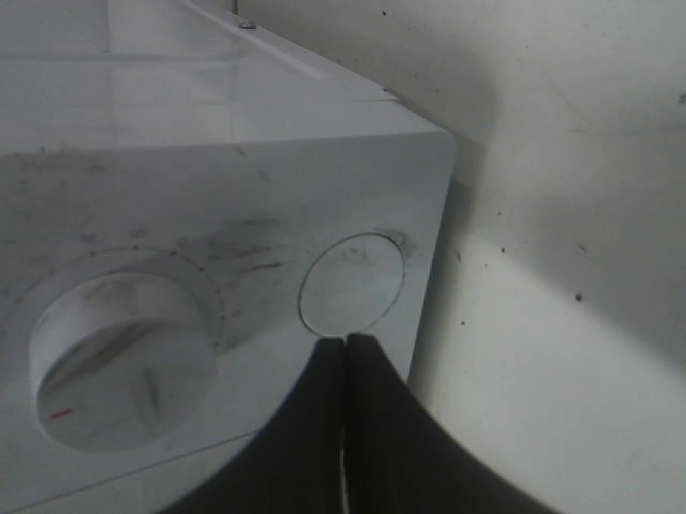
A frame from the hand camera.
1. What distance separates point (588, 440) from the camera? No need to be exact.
147 mm.
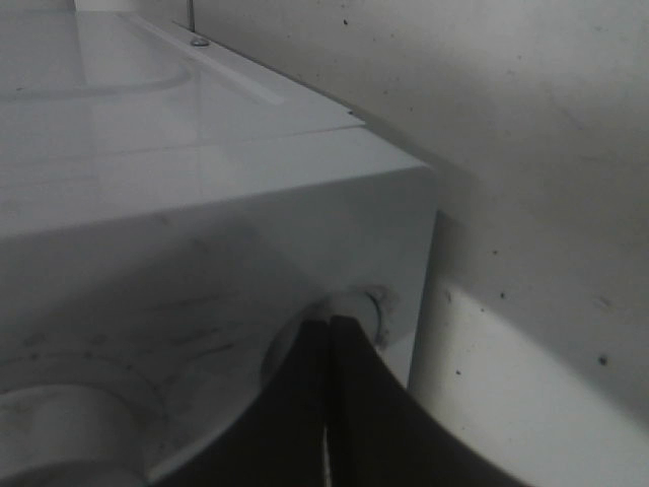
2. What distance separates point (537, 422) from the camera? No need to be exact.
131 mm.
